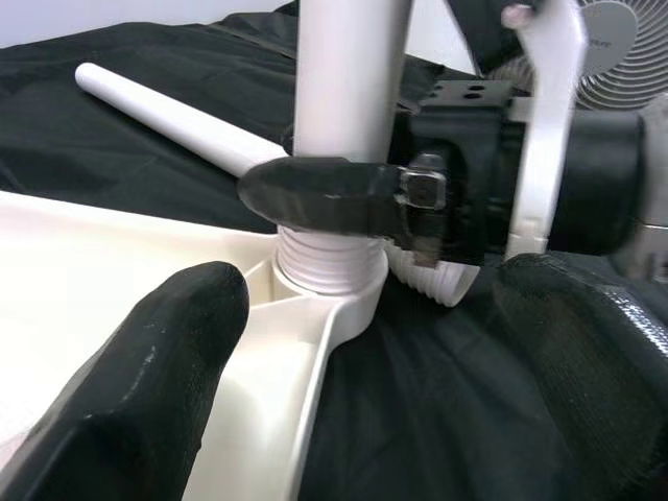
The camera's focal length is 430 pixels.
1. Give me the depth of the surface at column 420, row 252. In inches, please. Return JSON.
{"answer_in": 5.2}
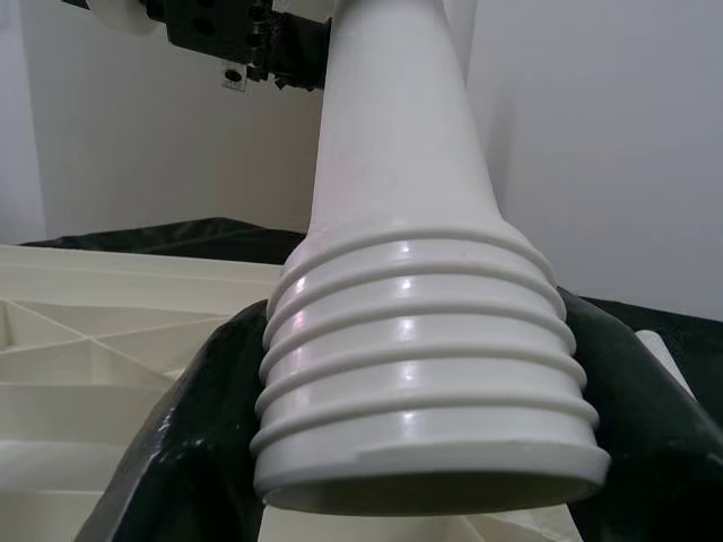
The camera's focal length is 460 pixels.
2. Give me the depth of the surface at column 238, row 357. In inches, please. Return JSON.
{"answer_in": 2.7}
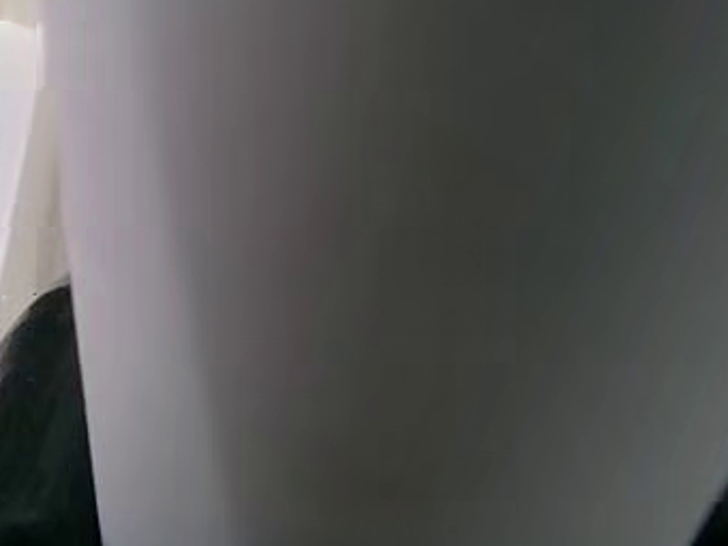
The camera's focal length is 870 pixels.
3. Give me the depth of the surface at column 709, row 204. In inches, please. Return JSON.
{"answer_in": 2.1}
